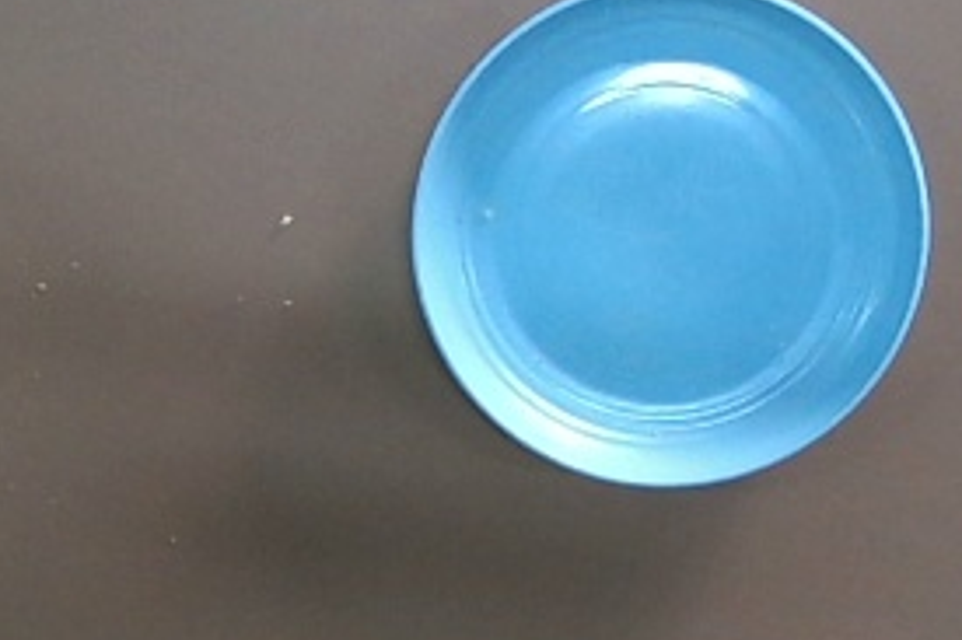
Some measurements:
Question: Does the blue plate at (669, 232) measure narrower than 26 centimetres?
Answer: Yep.

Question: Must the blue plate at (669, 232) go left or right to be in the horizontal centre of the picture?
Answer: Left.

